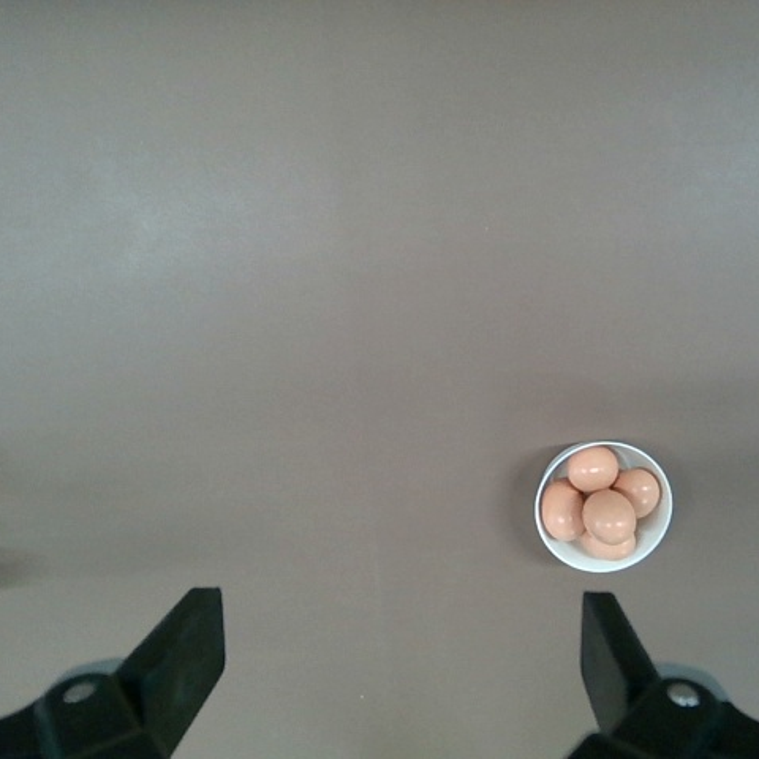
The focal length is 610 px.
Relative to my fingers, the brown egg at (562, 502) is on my right.
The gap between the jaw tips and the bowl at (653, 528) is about 41.8 cm.
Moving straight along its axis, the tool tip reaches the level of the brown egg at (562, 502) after 35.0 cm.
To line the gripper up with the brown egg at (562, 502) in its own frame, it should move 11.1 cm to the right and 8.4 cm down.
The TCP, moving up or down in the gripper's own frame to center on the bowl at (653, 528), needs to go 11.0 cm down.
